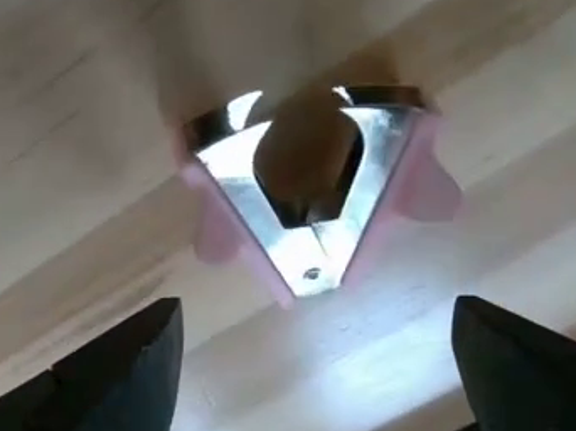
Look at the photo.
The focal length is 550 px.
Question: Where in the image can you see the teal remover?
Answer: Not visible

